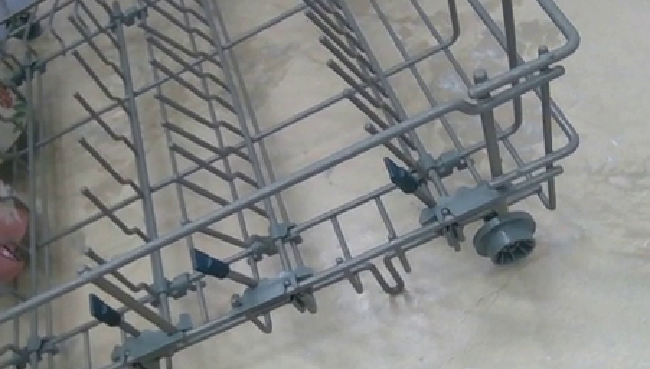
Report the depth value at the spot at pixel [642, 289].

0.351 m.

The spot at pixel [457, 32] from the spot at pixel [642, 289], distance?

0.234 m.

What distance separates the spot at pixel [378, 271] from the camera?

0.398 m.

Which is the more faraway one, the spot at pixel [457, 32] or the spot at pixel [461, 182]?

The spot at pixel [457, 32].

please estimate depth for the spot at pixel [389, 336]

0.378 m.

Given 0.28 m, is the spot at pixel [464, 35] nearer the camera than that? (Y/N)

N.

